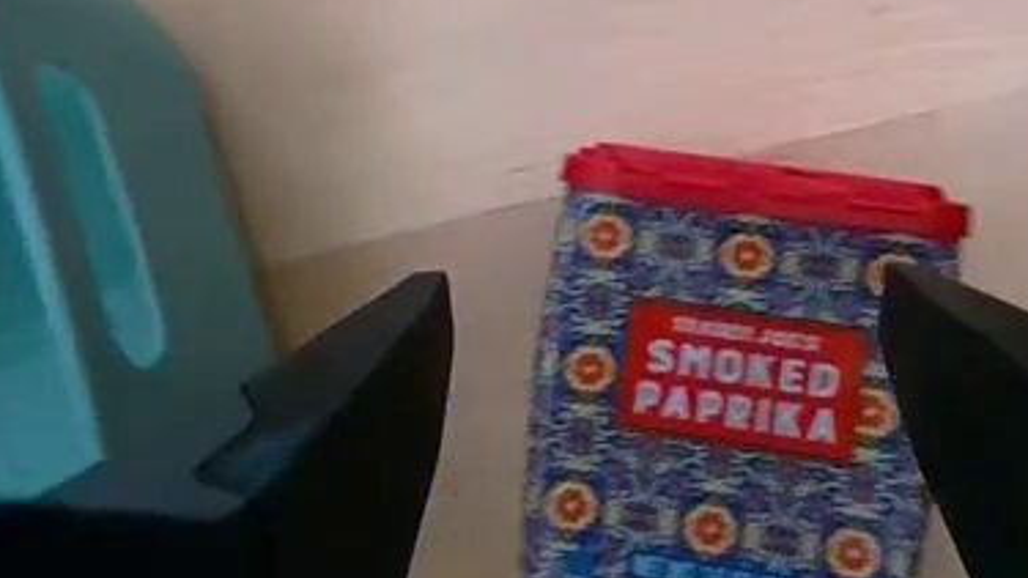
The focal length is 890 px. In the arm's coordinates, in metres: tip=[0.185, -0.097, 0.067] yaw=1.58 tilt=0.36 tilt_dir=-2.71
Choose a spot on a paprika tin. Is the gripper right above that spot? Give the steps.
Paprika tin: pixel (736, 401)
Where the gripper would land: (682, 276)
Offset right in the picture ≈ 0.009 m
Offset up in the picture ≈ -0.020 m
Picture right, in the arm's axes = (cos(yaw), sin(yaw)) = (cos(1.58), sin(1.58)) = (-0.009, 1.000)
Picture up, in the arm's axes = (-sin(yaw), cos(yaw)) = (-1.000, -0.009)
Move = offset right · picture right + offset up · picture up = 0.009 · (-0.009, 1.000) + (-0.020) · (-1.000, -0.009) = (0.020, 0.009) m
Target = tip + move = (0.185, -0.097) + (0.020, 0.009) = (0.205, -0.088) m
Distance to move = √(0.020² + 0.009²) = 0.022 m
Lined up (within 0.02 m)? 0.022 ≥ 0.02, so no
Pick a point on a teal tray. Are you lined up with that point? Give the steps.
Teal tray: pixel (42, 220)
Where the gripper would land: (682, 276)
Offset right in the picture ≈ -0.084 m
Offset up in the picture ≈ 0.012 m
Picture right, in the arm's axes = (cos(yaw), sin(yaw)) = (cos(1.58), sin(1.58)) = (-0.009, 1.000)
Picture up, in the arm's axes = (-sin(yaw), cos(yaw)) = (-1.000, -0.009)
Move = offset right · picture right + offset up · picture up = -0.084 · (-0.009, 1.000) + 0.012 · (-1.000, -0.009) = (-0.011, -0.084) m
Target = tip + move = (0.185, -0.097) + (-0.011, -0.084) = (0.174, -0.181) m
Distance to move = √((-0.011)² + (-0.084)²) = 0.085 m
Lined up (within 0.02 m)? 0.085 ≥ 0.02, so no
